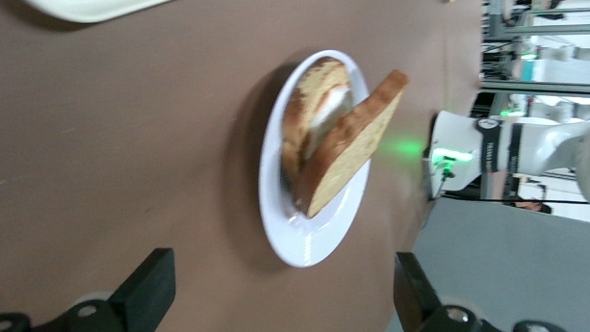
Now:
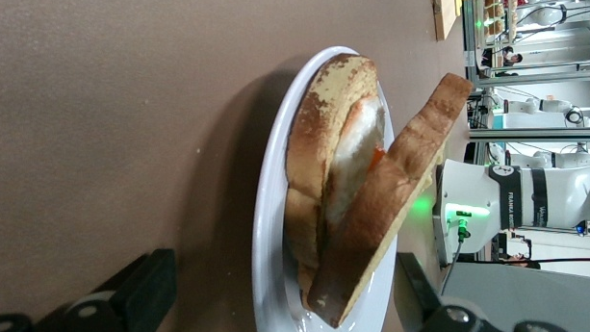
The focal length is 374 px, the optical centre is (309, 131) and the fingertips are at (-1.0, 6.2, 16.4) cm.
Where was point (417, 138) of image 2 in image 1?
[355, 117]
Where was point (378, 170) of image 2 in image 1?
[329, 135]
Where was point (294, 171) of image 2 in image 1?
[285, 132]
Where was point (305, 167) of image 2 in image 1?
[291, 131]
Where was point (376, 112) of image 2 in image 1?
[344, 94]
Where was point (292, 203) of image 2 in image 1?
[285, 149]
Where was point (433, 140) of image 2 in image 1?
[364, 119]
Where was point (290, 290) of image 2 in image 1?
[285, 198]
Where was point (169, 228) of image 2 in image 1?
[218, 160]
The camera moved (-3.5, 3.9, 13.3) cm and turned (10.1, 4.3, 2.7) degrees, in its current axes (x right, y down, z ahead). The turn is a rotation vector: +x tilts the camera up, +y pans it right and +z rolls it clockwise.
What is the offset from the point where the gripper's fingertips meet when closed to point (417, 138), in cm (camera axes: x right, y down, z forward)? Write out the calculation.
Same point in image 1: (355, 117)
Lens distortion: small
Without the rotation = (355, 117) rotated by (-10.1, -4.3, -2.7) degrees = (328, 182)
Disparity in x = 328 − 417 = -89 px
Pixels from centre = 328 − 309 = 19 px
Depth = (focal length × move right − pixels from centre × move ahead) ÷ disparity = (374 × (-3.5) − 19 × 13.3) ÷ (-89) = (-1309 − 252.7) ÷ (-89) = -1561.7 ÷ (-89) = 17.5 cm
Right of the camera = (x − centre x) × depth ÷ focal length = (417 − 309) × 17.5 ÷ 374 = 5.1 cm
Down from the camera = (y − centre y) × depth ÷ focal length = (138 − 131) × 17.5 ÷ 374 = 0.3 cm
From the fingertips = (right, down, depth) − fingertips = (5.1, 0.3, 17.5) − (-1.0, 6.2, 16.4) = (6.1, -5.9, 1.1) cm
Would the fingertips close on that exact spot? no
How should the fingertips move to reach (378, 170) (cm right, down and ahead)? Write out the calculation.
Same point in image 1: (329, 135)
Lens distortion: small
Without the rotation = (329, 135) rotated by (-10.1, -4.3, -2.7) degrees = (303, 201)
Disparity in x = 303 − 378 = -75 px
Pixels from centre = 303 − 309 = -6 px
Depth = (focal length × move right − pixels from centre × move ahead) ÷ disparity = (374 × (-3.5) − (-6) × 13.3) ÷ (-75) = (-1309 − (-79.8)) ÷ (-75) = -1229.2 ÷ (-75) = 16.4 cm
Right of the camera = (x − centre x) × depth ÷ focal length = (378 − 309) × 16.4 ÷ 374 = 3.0 cm
Down from the camera = (y − centre y) × depth ÷ focal length = (170 − 131) × 16.4 ÷ 374 = 1.7 cm
From the fingertips = (right, down, depth) − fingertips = (3.0, 1.7, 16.4) − (-1.0, 6.2, 16.4) = (4.0, -4.5, 0.0) cm
Would the fingertips close on that exact spot? no
